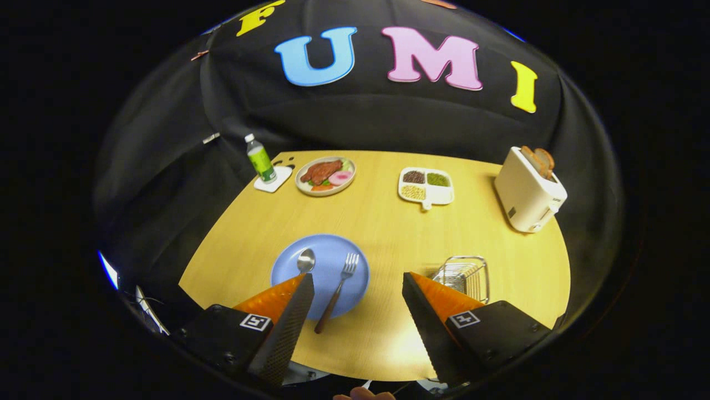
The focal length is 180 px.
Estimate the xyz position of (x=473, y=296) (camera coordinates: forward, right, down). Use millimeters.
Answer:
(258, 221, 198)

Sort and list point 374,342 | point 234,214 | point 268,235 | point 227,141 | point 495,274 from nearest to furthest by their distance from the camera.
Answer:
point 374,342
point 495,274
point 268,235
point 234,214
point 227,141

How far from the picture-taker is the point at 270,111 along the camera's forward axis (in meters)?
0.656

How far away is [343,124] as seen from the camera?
67.3cm

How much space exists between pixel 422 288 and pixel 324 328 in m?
0.249

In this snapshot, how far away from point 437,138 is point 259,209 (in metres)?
0.718

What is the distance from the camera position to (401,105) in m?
0.562

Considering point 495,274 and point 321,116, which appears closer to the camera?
point 495,274

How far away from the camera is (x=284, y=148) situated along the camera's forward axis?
32.22 inches

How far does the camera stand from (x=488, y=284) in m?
0.269

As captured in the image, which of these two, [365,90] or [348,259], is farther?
[365,90]

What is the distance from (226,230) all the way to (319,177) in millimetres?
358

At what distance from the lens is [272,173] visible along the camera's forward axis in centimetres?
60.0

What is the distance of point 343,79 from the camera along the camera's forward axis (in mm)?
512

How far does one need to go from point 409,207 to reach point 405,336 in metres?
0.346

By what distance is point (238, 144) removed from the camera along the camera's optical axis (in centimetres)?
78.2

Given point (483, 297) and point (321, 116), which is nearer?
point (483, 297)

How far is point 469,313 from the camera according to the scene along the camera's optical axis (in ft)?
0.217

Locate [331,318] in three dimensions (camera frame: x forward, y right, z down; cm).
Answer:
(25.4, -4.8, 21.6)

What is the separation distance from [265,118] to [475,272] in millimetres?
1015

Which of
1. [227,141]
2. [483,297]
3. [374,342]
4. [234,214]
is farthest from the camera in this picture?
[227,141]

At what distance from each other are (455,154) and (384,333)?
2.496ft

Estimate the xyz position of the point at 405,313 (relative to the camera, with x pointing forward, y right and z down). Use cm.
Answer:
(26.2, 8.1, 21.3)
